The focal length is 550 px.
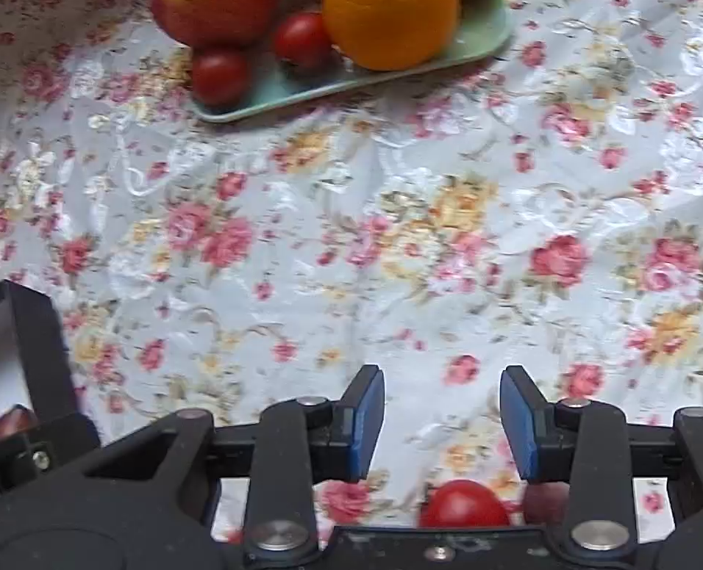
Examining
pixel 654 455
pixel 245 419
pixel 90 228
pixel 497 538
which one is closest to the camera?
pixel 497 538

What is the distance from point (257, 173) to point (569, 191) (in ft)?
0.51

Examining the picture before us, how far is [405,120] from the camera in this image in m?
0.26

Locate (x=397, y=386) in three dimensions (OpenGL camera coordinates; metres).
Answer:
(0.019, -0.043, -0.229)

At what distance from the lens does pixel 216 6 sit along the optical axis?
0.25m

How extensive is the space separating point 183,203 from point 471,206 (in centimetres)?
15.1

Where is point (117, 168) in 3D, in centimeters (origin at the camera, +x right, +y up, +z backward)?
(-14.3, 6.6, -30.5)

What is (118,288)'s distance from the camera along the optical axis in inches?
11.05

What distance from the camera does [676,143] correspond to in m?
0.22

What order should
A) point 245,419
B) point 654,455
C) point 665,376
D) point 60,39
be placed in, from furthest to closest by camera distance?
1. point 60,39
2. point 245,419
3. point 665,376
4. point 654,455

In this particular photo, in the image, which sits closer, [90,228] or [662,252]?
[662,252]

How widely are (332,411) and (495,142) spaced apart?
18.3 centimetres

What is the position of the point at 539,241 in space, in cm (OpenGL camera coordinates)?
(8.1, 1.9, -22.8)

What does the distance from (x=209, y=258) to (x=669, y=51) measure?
0.27 meters

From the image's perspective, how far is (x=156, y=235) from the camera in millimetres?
283

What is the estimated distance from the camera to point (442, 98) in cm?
26.1

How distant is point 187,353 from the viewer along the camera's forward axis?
0.26m

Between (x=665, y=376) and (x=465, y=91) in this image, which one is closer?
(x=665, y=376)

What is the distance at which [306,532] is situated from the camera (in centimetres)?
6.1

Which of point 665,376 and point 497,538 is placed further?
point 665,376

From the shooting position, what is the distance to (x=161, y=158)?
297 millimetres

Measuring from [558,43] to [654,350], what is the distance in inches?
6.53

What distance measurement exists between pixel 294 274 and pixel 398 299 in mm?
51
